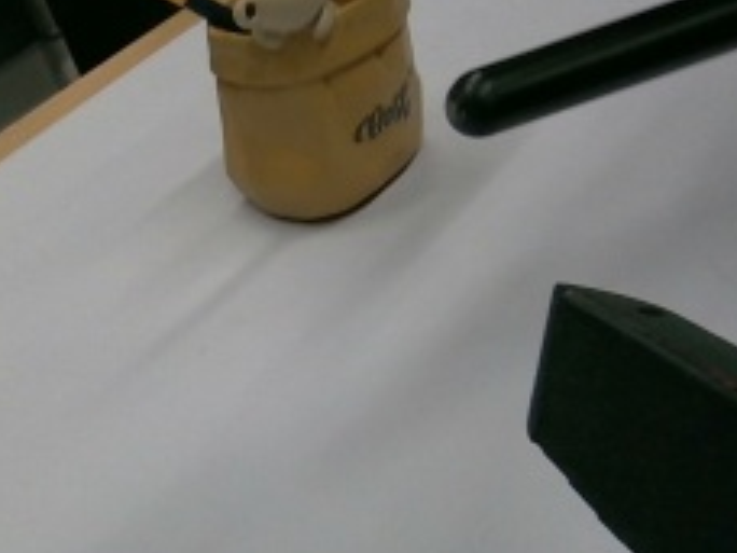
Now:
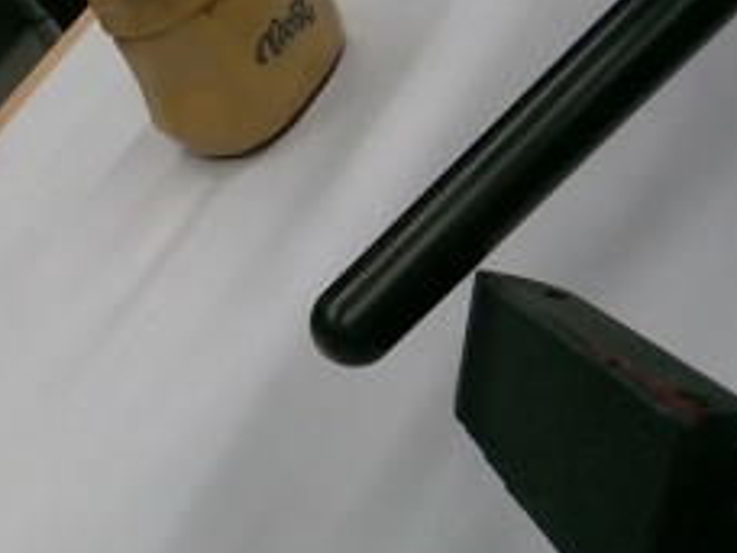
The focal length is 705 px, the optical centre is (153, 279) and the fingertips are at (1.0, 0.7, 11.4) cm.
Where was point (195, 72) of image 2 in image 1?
[294, 134]
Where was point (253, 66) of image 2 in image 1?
[349, 142]
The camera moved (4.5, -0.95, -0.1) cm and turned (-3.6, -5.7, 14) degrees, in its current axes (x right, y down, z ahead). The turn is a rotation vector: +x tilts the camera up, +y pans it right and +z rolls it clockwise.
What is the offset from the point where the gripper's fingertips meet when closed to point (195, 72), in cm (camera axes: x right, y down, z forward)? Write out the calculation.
Match in image 1: (294, 134)
Lens distortion: small
Without the rotation = (294, 134) rotated by (3.6, 5.7, -14) degrees = (324, 44)
Parallax in x = 324 - 195 = 129 px
Pixels from centre = 324 - 153 = 171 px
Depth = (focal length × move right - pixels from centre × move ahead) / parallax = (705 × 4.5 - 171 × (-0.1)) / 129 = (3172.5 - (-17.1)) / 129 = 3189.6 / 129 = 24.7 cm
Right of the camera = (x - centre x) × depth / focal length = (195 - 153) × 24.7 / 705 = 1.5 cm
Down from the camera = (y - centre y) × depth / focal length = (72 - 279) × 24.7 / 705 = -7.3 cm
From the fingertips = (right, down, depth) - fingertips = (1.5, -7.3, 24.7) - (1.0, 0.7, 11.4) = (0.5, -8.0, 13.3) cm
Would the fingertips close on that exact spot? no
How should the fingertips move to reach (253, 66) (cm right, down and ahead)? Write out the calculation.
Match in image 1: (349, 142)
Lens distortion: small
Without the rotation = (349, 142) rotated by (3.6, 5.7, -14) degrees = (383, 36)
Parallax in x = 383 - 253 = 130 px
Pixels from centre = 383 - 153 = 230 px
Depth = (focal length × move right - pixels from centre × move ahead) / parallax = (705 × 4.5 - 230 × (-0.1)) / 130 = (3172.5 - (-23)) / 130 = 3195.5 / 130 = 24.6 cm
Right of the camera = (x - centre x) × depth / focal length = (253 - 153) × 24.6 / 705 = 3.5 cm
Down from the camera = (y - centre y) × depth / focal length = (66 - 279) × 24.6 / 705 = -7.4 cm
From the fingertips = (right, down, depth) - fingertips = (3.5, -7.4, 24.6) - (1.0, 0.7, 11.4) = (2.5, -8.1, 13.2) cm
Would the fingertips close on that exact spot? no
